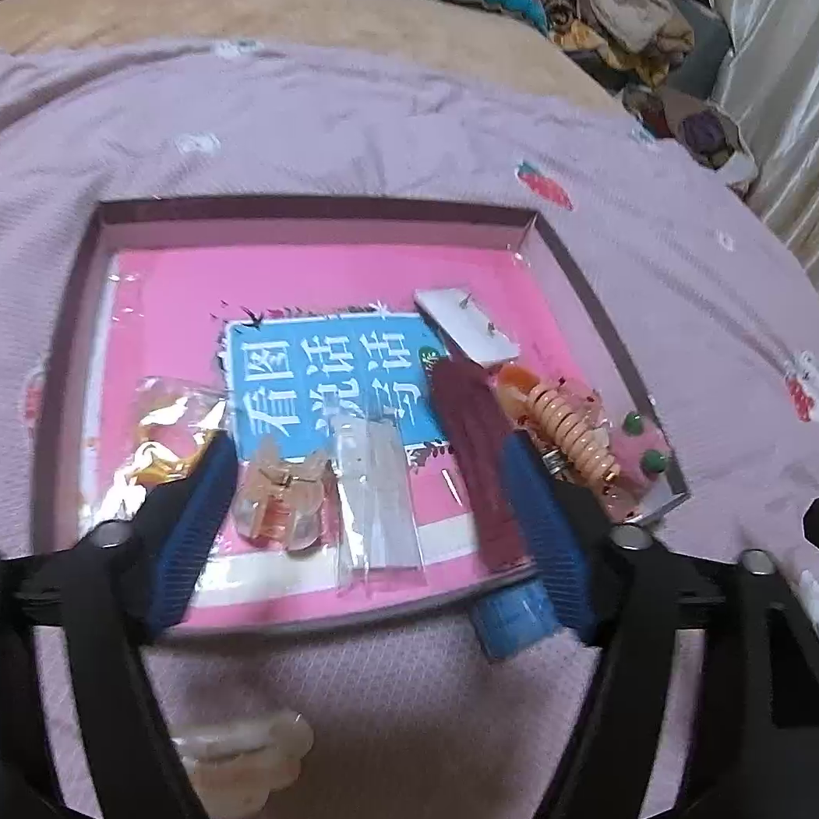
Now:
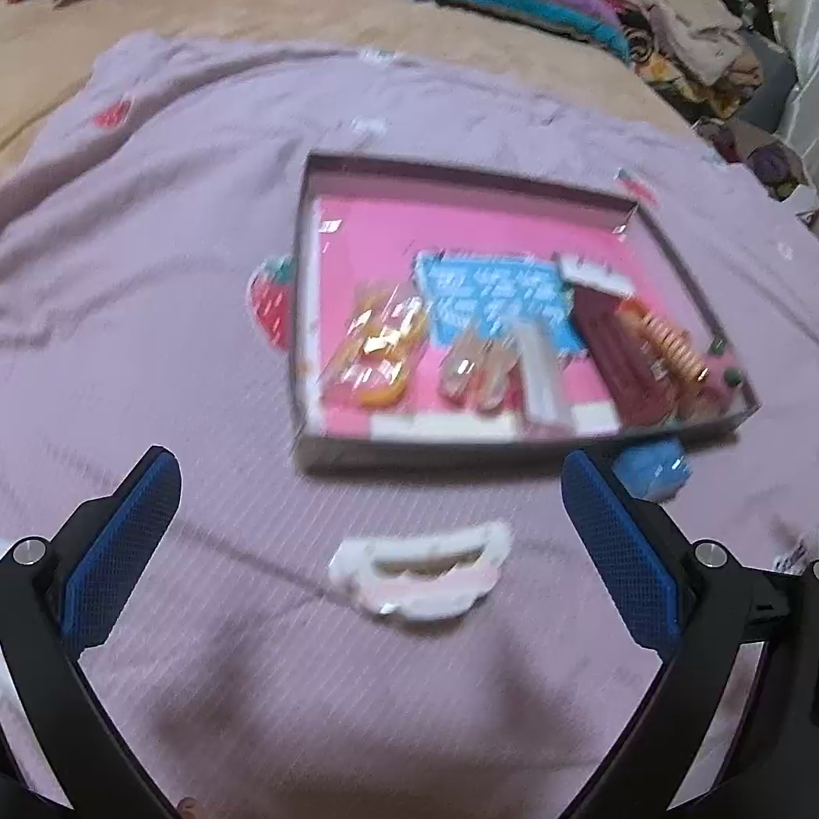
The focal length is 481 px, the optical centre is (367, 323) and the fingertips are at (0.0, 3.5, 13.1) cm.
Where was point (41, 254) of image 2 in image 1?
out of view
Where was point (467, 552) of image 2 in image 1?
[253, 751]
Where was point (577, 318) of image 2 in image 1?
[436, 400]
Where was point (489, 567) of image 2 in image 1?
[284, 765]
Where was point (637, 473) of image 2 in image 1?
[504, 623]
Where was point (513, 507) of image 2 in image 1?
[322, 688]
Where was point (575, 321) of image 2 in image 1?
[434, 404]
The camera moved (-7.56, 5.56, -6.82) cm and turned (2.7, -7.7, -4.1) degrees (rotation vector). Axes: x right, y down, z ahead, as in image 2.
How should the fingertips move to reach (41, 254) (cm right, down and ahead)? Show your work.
Match in image 1: out of view, so can't triangulate
Depth ~ 26.2 cm
Right of the camera ~ -21.5 cm
Down from the camera ~ -4.6 cm
From the fingertips = (right, down, depth) - fingertips = (-21.5, -4.6, 26.2) - (0.0, 3.5, 13.1) = (-21.5, -8.1, 13.1) cm
Between the fingers? no
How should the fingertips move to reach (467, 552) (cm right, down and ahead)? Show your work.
Match in image 1: (253, 751)
Lens distortion: too large to triangulate
Depth ~ 18.2 cm
Right of the camera ~ 4.2 cm
Down from the camera ~ 9.6 cm
From the fingertips = (right, down, depth) - fingertips = (4.2, 9.6, 18.2) - (0.0, 3.5, 13.1) = (4.2, 6.1, 5.1) cm
Between the fingers? no
